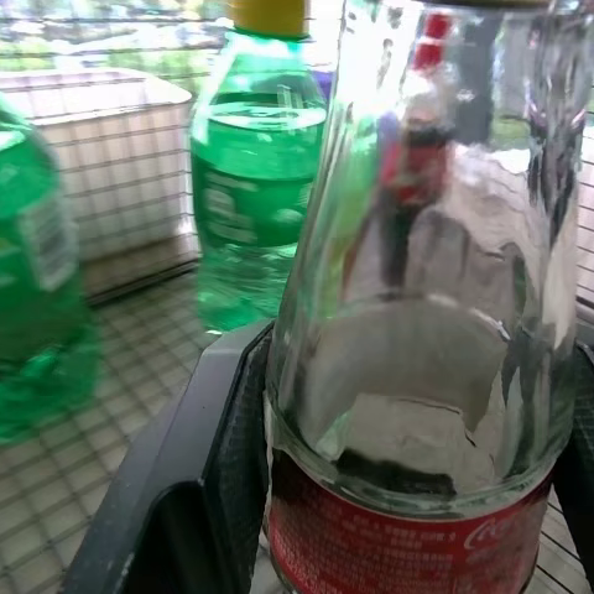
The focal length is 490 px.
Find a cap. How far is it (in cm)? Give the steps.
Pixel: (266, 17)
Endpoints: (230, 18), (303, 18)
Size in the image = 303 − 230 = 73 px
True size ≈ 2.6 cm
Depth = focal length × true size ÷ size in the image = 490 × 2.6 ÷ 73 = 17.5 cm
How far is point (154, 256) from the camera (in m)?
0.296
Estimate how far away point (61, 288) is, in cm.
17.1
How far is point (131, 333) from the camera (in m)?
0.250
